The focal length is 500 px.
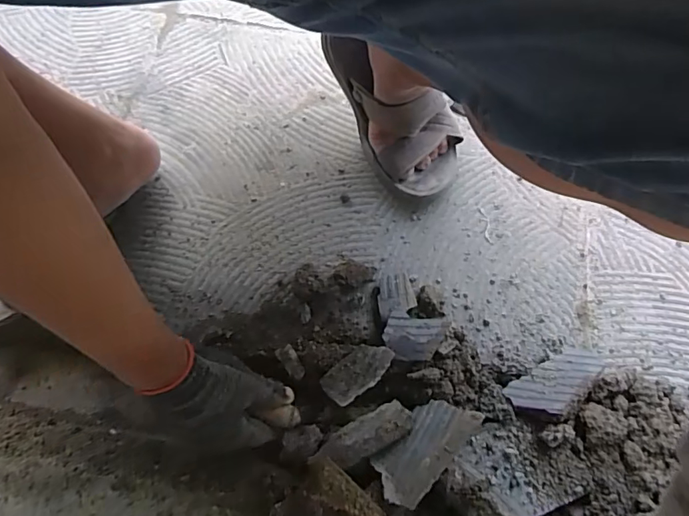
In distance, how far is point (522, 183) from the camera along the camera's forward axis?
1.997 feet

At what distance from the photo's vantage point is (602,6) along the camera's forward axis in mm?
203

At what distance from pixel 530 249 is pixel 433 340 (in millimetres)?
167

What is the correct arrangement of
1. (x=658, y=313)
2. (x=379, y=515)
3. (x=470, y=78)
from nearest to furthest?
1. (x=470, y=78)
2. (x=379, y=515)
3. (x=658, y=313)

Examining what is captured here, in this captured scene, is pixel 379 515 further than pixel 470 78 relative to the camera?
Yes

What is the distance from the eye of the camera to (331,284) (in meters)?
0.56

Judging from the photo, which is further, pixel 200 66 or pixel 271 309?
pixel 200 66

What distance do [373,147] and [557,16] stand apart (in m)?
0.40

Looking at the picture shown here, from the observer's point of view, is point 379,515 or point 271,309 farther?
point 271,309

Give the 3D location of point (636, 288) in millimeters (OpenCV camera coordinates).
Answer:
(335, 35, 552)

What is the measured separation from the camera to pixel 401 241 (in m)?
0.58

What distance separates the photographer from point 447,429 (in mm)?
466

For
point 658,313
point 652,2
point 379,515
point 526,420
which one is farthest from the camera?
point 658,313

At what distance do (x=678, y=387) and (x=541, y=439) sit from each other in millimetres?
165

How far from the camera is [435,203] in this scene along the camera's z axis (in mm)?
604

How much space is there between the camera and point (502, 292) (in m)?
0.56

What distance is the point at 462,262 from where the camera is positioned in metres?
0.57

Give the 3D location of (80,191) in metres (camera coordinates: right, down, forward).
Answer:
(-0.172, -0.043, 0.332)

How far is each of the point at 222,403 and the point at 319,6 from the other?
33.2 centimetres

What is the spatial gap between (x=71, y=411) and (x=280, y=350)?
24.9 cm

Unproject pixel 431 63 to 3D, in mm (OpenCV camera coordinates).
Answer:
(57, -127, 321)

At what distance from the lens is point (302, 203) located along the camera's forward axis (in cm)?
61.0

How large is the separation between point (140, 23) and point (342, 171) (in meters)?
0.38
